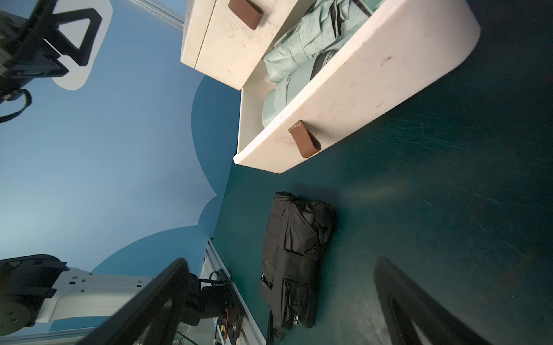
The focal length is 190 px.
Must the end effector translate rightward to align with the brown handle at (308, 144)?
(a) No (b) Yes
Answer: b
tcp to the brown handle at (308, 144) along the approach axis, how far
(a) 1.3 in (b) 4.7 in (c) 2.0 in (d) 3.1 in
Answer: b
